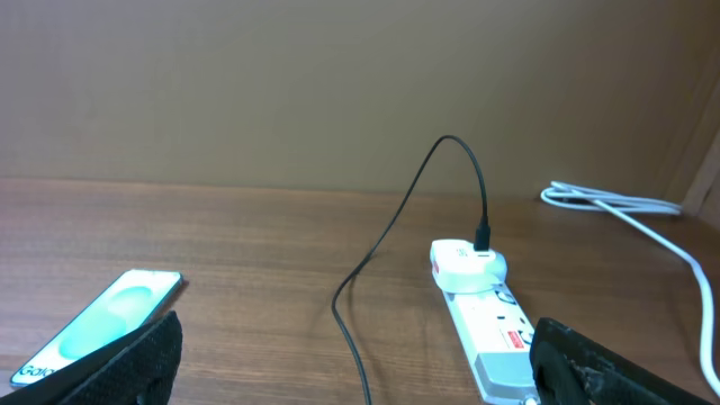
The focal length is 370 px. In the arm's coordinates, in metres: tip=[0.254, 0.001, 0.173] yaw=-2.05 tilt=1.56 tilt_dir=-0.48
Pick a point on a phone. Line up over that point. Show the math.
Phone: pixel (102, 321)
Spot straight below the gripper: below the image
Error right in the image ≈ -0.231 m
Error up in the image ≈ 0.186 m
Image right, in the arm's axes = (cos(yaw), sin(yaw)) = (cos(-2.05), sin(-2.05)) = (-0.461, -0.887)
Image up, in the arm's axes = (-sin(yaw), cos(yaw)) = (0.887, -0.461)
Move = error right × image right + error up × image up = -0.231 × (-0.461, -0.887) + 0.186 × (0.887, -0.461) = (0.271, 0.119) m
Target = tip + move = (0.254, 0.001) + (0.271, 0.119) = (0.525, 0.120) m
Length of the move = √(0.271² + 0.119²) = 0.296 m
Already lined up (within 0.02 m)? 0.296 ≥ 0.02, so no
